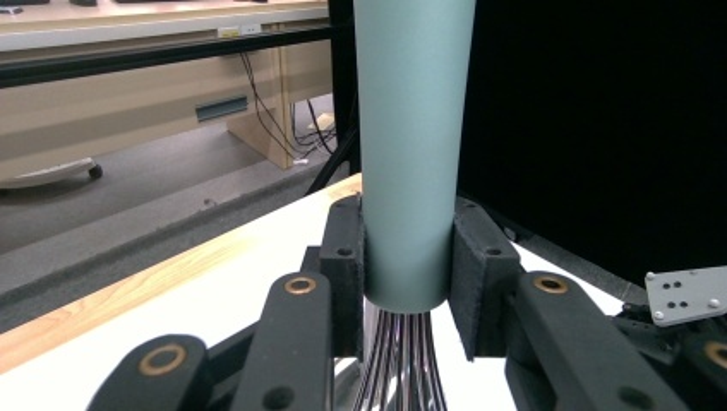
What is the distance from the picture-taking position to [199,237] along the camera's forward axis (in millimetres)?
1435

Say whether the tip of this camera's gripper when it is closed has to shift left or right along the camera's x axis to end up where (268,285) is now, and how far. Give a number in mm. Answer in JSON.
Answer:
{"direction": "left", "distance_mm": 128}

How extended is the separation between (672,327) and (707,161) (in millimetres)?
669

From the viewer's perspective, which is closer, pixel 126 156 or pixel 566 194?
pixel 566 194

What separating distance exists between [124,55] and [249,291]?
78.5 centimetres

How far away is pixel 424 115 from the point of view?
79mm

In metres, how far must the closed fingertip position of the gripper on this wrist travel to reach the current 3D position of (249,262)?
0.42

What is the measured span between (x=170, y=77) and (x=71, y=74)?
1.626 feet

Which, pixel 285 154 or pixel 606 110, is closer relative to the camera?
pixel 606 110

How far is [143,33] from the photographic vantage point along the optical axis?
1142 mm

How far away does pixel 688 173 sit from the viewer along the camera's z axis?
0.78 meters

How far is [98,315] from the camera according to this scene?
43.1 cm

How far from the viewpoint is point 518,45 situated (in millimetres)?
890

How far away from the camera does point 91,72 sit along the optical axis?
863mm

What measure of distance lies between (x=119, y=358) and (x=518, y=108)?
96.7 cm

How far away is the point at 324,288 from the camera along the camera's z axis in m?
0.07

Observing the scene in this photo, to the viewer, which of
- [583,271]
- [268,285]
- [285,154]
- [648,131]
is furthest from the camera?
[285,154]

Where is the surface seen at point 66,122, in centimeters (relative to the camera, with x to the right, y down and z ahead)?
(-94.0, -26.4, 116.4)

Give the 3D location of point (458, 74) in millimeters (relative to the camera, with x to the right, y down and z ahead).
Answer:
(20, -28, 79)

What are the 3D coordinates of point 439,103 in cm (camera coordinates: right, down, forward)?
(1.6, -2.2, 7.9)

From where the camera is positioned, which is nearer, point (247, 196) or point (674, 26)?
point (674, 26)

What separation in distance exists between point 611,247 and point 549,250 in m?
0.52

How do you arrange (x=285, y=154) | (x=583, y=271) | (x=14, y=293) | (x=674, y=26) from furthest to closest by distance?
(x=285, y=154) > (x=583, y=271) > (x=14, y=293) > (x=674, y=26)

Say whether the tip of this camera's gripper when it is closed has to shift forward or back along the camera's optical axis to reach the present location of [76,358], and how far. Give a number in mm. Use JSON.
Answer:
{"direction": "forward", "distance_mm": 257}

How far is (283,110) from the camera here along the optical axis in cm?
168.9

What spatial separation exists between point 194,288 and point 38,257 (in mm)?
1273

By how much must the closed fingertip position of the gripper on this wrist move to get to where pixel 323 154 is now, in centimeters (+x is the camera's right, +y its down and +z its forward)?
(-22.7, -28.1, 188.6)
